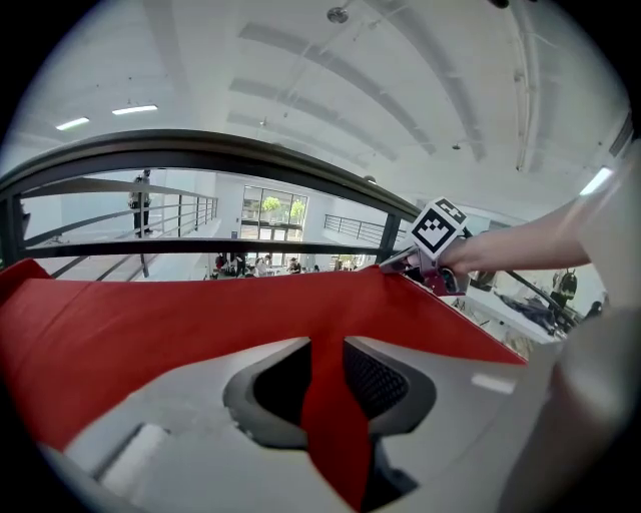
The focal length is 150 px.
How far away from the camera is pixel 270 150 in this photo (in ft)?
0.887

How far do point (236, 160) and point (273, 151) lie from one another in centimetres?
8.0

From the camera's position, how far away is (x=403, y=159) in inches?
175.09

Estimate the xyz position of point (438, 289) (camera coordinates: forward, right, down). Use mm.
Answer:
(242, 208, 49)

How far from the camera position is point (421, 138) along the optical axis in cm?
310.8

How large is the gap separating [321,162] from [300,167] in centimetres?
6.0

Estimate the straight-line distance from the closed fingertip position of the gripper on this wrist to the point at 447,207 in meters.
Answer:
0.242

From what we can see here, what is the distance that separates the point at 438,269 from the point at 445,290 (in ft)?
0.160

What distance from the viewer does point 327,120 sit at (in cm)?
330.7

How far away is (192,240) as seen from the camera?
0.274m

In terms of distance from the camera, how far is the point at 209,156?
0.217 m

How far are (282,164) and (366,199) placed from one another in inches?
11.01

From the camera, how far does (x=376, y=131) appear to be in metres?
3.432

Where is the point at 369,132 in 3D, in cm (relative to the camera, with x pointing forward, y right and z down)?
(356.2, 126.9, -380.4)

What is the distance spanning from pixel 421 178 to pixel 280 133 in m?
4.849

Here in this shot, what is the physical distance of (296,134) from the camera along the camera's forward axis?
4068mm

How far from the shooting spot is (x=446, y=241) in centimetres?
18.8

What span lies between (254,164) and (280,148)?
69 mm

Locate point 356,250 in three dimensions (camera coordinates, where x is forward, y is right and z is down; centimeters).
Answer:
(56.3, 11.4, -4.3)
